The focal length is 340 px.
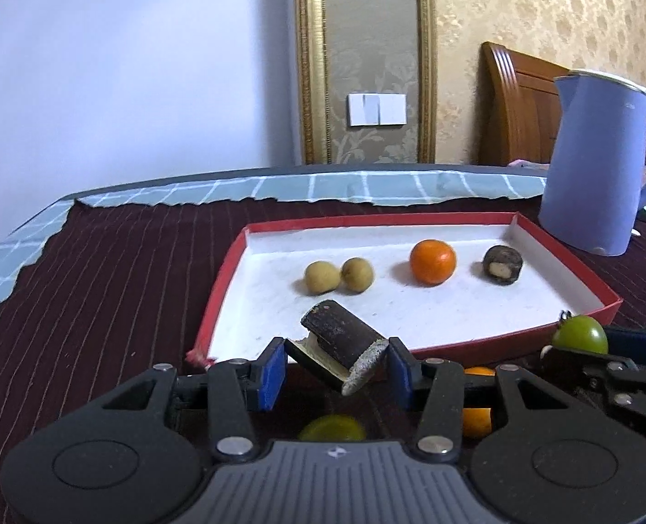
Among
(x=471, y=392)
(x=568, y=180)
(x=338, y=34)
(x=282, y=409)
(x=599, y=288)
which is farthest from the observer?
(x=338, y=34)

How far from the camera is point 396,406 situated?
19.2 centimetres

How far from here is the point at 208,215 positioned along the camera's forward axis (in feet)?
1.546

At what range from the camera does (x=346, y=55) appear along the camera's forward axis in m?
0.782

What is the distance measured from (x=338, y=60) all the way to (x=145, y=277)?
74.1 centimetres

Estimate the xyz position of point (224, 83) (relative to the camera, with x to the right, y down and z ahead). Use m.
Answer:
(-0.271, -0.485, 0.815)

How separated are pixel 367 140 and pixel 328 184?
1.382 ft

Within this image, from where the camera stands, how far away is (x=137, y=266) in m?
0.356

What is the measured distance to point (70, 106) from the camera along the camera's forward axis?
2.283ft

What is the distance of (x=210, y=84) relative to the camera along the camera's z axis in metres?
0.805

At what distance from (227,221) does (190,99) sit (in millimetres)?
587

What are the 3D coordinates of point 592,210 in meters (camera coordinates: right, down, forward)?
(0.333, -0.065, 0.325)

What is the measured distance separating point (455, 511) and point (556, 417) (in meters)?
0.037

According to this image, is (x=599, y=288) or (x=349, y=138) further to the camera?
(x=349, y=138)

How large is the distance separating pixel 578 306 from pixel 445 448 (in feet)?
0.934

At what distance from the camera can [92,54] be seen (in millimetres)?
652

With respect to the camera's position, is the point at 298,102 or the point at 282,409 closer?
the point at 282,409

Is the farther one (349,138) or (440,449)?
(349,138)

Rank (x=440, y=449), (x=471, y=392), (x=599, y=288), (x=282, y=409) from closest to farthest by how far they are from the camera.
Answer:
(x=440, y=449), (x=471, y=392), (x=282, y=409), (x=599, y=288)

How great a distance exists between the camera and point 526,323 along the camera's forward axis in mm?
242

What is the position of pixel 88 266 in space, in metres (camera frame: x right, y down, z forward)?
(-0.297, 0.005, 0.360)

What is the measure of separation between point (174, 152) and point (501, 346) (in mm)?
928

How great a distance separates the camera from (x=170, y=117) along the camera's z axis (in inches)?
32.08
